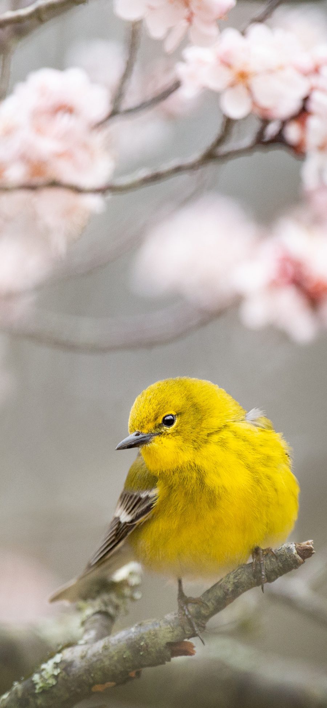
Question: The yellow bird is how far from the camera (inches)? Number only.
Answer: 9.9

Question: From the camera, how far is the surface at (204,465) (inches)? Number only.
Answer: 9.9

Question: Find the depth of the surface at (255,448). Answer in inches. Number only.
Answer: 10.1

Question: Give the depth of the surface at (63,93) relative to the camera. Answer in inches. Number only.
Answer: 11.1

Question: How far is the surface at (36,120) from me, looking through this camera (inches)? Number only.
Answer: 11.4

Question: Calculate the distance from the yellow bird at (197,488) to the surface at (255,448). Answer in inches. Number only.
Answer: 0.8

